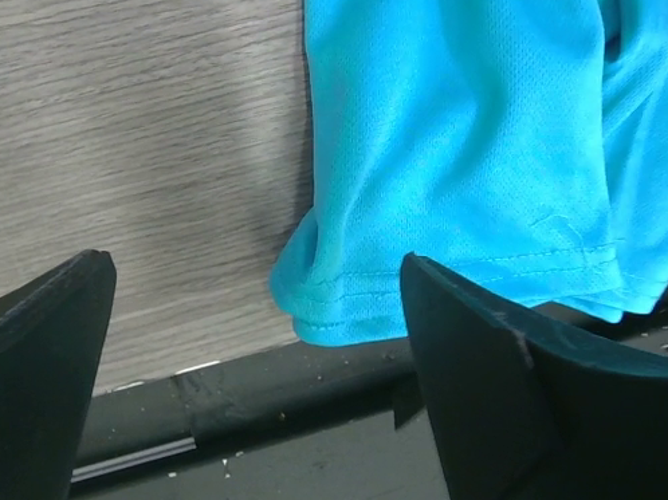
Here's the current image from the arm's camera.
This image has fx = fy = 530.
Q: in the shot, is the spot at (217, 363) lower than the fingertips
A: yes
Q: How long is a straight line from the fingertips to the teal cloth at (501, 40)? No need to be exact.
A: 119mm
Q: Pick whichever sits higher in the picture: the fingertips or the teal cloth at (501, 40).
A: the teal cloth at (501, 40)
